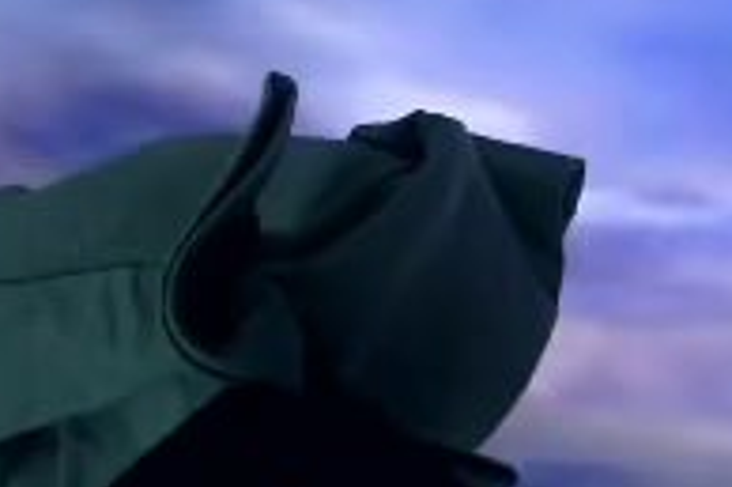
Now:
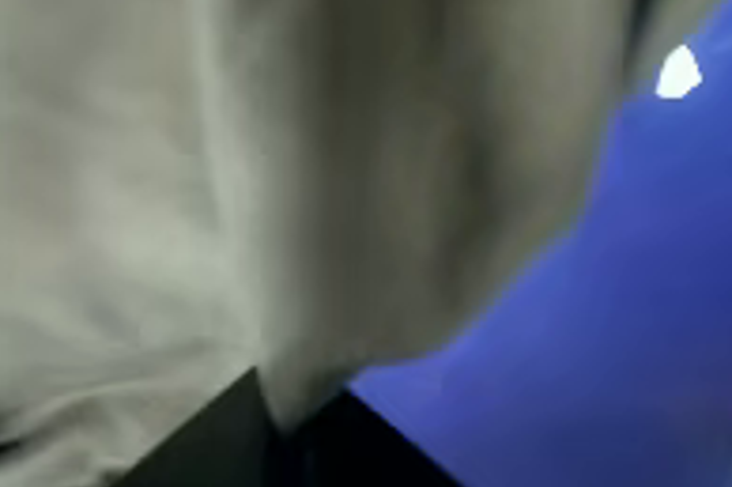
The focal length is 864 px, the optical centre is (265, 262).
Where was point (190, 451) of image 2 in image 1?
on the gripper
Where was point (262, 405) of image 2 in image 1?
on the gripper
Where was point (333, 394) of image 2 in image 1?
on the gripper
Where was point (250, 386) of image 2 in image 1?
on the gripper
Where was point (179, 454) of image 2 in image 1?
on the gripper
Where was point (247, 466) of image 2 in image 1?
on the gripper
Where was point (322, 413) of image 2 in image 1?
on the gripper
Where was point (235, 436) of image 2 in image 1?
on the gripper
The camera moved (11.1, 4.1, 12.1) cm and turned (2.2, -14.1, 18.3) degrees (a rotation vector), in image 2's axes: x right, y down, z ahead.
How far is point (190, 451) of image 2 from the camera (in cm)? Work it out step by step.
Same point in image 1: it moves with the camera, so can't triangulate
Depth ≈ 12.1 cm
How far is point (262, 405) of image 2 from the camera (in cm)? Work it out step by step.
Same point in image 1: it moves with the camera, so can't triangulate
Depth ≈ 13.9 cm
